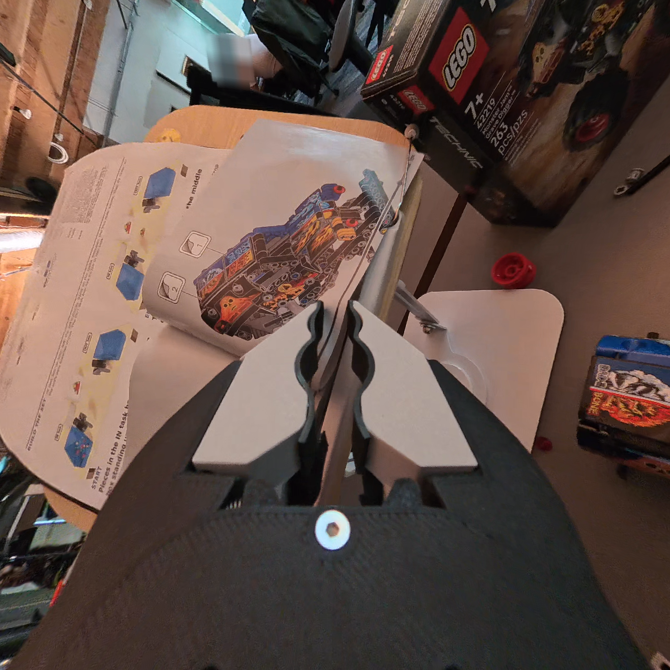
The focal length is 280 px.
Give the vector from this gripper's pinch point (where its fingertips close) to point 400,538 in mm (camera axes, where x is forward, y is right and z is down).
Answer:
(-104, 11, 50)

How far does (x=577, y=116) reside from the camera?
0.203 metres

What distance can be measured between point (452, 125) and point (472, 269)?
165 millimetres

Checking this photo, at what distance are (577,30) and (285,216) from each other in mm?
213

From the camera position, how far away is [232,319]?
15.9 centimetres

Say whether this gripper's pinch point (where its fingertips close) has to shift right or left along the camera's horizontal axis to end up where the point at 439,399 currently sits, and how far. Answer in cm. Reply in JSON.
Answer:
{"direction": "right", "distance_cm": 3.0}

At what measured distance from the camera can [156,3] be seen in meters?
4.829

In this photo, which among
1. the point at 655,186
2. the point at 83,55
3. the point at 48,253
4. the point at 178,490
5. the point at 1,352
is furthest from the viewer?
the point at 83,55

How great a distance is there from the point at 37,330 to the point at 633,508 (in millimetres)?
475

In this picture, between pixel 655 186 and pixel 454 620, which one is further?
pixel 655 186

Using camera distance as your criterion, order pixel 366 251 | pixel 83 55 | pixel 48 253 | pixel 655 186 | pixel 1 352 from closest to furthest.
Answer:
1. pixel 366 251
2. pixel 655 186
3. pixel 48 253
4. pixel 1 352
5. pixel 83 55

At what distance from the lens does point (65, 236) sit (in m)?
0.262

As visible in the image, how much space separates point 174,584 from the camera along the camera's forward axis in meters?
0.043

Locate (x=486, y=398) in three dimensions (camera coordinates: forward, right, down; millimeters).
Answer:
(259, 139, 58)

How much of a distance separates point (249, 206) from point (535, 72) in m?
0.199

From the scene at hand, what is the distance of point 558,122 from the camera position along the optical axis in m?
0.200

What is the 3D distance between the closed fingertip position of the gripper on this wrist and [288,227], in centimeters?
5.9

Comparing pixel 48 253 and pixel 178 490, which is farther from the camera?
pixel 48 253

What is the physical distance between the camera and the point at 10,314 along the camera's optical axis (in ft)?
14.409

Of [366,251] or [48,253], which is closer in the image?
[366,251]

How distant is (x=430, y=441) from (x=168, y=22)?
26.065 feet

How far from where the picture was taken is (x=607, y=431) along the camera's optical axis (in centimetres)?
13.1

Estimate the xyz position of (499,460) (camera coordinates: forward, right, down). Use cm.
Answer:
(6.4, 3.8, 2.9)

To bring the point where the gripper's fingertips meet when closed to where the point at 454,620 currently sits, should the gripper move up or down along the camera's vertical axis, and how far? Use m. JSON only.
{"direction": "down", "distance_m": 0.056}

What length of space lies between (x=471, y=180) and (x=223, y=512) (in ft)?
0.928

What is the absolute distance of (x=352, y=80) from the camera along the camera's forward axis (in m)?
2.695

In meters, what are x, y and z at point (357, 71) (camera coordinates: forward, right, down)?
(2.639, 0.208, -2.475)
